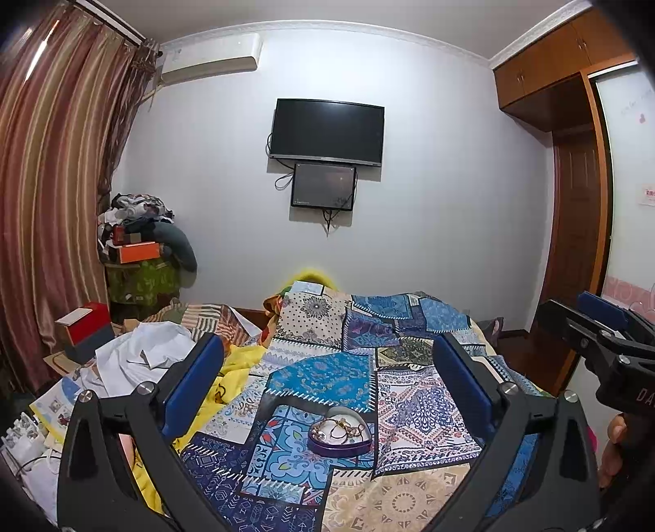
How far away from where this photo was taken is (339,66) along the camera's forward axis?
4.680ft

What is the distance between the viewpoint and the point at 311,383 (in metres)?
0.474

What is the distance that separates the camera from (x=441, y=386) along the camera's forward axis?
1.417 feet

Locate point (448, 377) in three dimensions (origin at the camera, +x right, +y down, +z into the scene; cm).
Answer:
(5.4, 5.0, 9.5)

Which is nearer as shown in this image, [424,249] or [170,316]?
[170,316]

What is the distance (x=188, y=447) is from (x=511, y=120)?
2.708 metres

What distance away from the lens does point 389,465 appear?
252 millimetres

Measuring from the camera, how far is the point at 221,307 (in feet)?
3.657

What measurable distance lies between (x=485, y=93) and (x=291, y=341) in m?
2.327

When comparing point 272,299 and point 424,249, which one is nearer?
point 272,299

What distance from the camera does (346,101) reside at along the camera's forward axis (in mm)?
1489

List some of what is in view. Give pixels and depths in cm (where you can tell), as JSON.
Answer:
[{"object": "red box", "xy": [84, 323]}, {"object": "patchwork bedspread", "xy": [324, 377], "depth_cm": 51.4}, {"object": "striped curtain", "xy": [49, 205]}, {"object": "purple heart-shaped box", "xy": [340, 437], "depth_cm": 33.0}, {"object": "wardrobe", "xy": [581, 229]}, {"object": "yellow cloth", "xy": [242, 360], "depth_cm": 64.9}]

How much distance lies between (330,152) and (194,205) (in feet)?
3.396

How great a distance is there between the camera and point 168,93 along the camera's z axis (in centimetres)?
141.8

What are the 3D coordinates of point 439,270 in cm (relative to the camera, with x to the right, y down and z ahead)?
(82.6, 5.0, 173.9)

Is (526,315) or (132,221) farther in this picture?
(526,315)

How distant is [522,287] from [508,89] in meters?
1.753

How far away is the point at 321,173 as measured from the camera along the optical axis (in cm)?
151.8
